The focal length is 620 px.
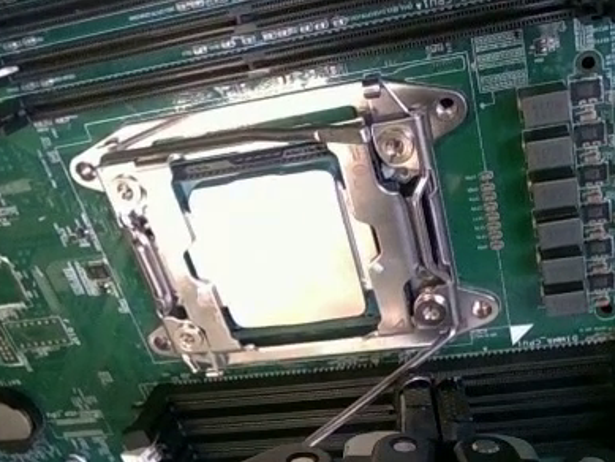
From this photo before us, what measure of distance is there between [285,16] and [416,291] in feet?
0.245

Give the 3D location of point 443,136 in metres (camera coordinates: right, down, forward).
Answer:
(0.032, -0.022, 0.143)

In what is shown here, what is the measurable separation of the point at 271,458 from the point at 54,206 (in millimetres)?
105

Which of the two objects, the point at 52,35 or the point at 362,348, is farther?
the point at 362,348

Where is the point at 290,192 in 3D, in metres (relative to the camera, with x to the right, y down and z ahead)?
(-0.004, -0.009, 0.150)

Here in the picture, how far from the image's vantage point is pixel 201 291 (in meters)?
0.170

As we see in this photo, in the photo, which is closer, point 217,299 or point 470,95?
point 470,95

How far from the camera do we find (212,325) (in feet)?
0.575

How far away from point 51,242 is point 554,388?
145 mm

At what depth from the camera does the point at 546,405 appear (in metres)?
0.168

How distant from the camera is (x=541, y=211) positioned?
0.141 m

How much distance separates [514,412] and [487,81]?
9.4 cm

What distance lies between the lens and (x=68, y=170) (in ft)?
0.557

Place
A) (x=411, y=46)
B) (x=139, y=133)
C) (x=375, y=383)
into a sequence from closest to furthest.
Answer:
(x=411, y=46), (x=139, y=133), (x=375, y=383)

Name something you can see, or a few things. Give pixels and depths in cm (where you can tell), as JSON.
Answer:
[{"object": "motherboard", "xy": [573, 26]}, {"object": "cpu", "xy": [271, 247], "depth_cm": 15.8}, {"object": "thin wire lever", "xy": [367, 394]}]

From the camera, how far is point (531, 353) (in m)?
0.166

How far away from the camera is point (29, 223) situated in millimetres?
181

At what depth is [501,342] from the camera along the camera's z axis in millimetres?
167
